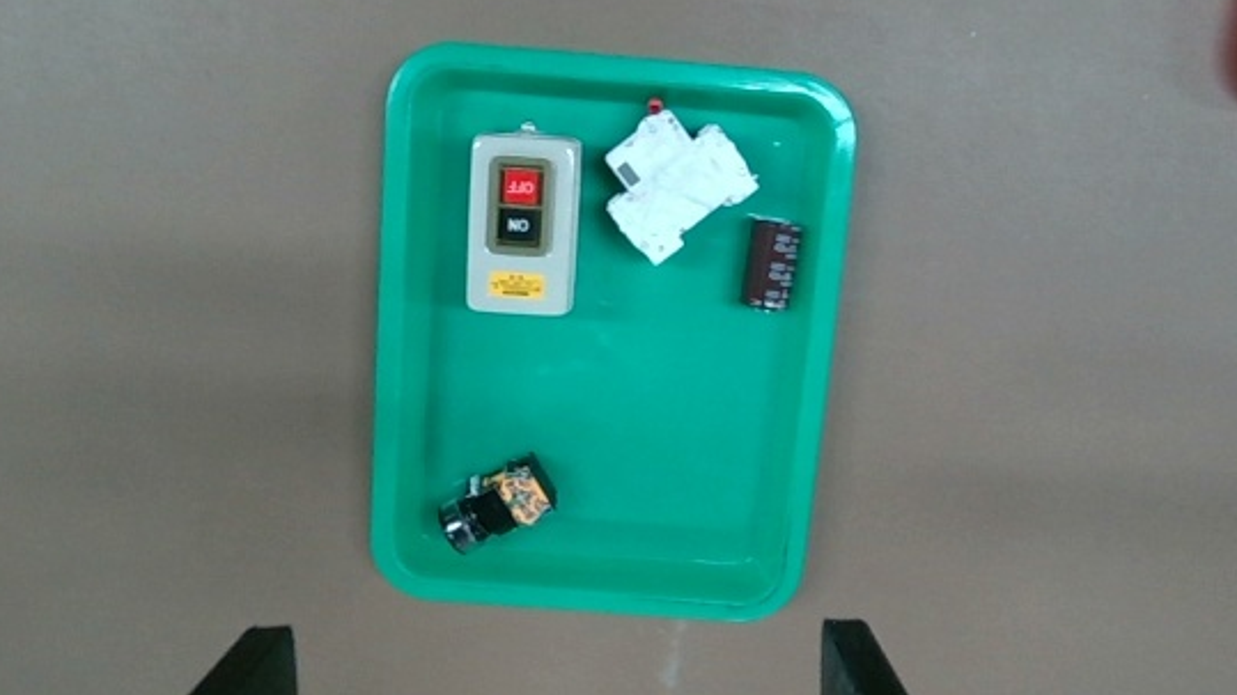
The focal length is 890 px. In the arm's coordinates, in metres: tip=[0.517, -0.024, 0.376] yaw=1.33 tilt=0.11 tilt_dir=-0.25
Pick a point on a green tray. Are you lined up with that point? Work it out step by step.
Green tray: pixel (666, 402)
Where the gripper would land: (603, 283)
Error right in the picture ~ 0.038 m
Error up in the picture ~ -0.075 m
Picture right, in the arm's axes = (cos(yaw), sin(yaw)) = (cos(1.33), sin(1.33)) = (0.238, 0.971)
Picture up, in the arm's axes = (-sin(yaw), cos(yaw)) = (-0.971, 0.238)
Move = error right * picture right + error up * picture up = 0.038 * (0.238, 0.971) + (-0.075) * (-0.971, 0.238) = (0.082, 0.019) m
Goal = tip + move = (0.517, -0.024) + (0.082, 0.019) = (0.599, -0.005) m
Length of the move = sqrt(0.082**2 + 0.019**2) = 0.084 m
Lined up (within 0.02 m)? 0.084 >= 0.02, so no
